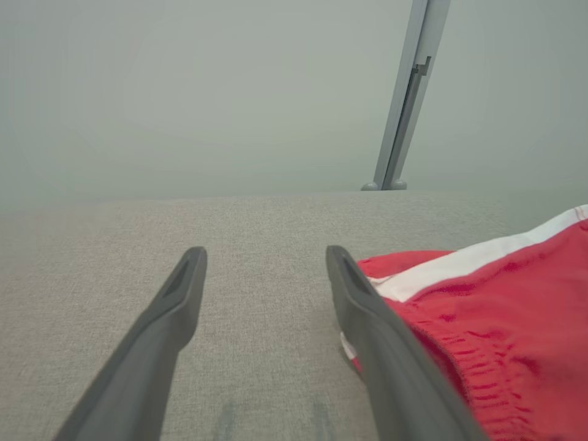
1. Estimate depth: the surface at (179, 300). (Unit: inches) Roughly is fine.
~3in
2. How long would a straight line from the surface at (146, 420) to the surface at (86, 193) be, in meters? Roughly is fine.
~0.69m
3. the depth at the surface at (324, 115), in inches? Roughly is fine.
~25in
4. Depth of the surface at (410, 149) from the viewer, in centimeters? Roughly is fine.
~72cm
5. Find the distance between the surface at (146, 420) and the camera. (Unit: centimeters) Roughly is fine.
~6cm
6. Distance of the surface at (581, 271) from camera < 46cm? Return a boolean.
true
